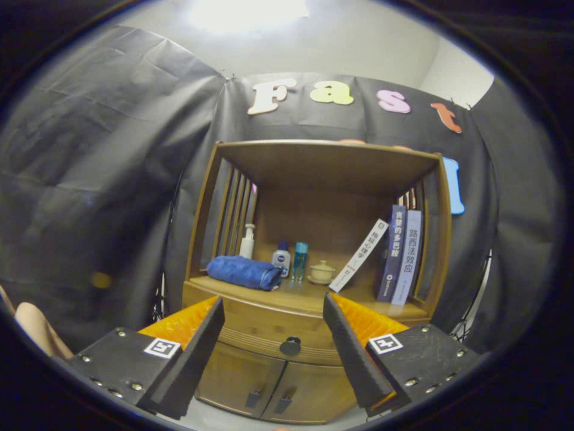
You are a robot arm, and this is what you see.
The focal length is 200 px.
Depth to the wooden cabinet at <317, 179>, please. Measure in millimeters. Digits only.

620

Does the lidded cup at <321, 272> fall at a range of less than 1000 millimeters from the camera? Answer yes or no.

yes

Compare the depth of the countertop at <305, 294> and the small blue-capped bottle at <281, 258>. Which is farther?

small blue-capped bottle

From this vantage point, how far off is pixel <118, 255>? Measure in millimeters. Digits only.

506

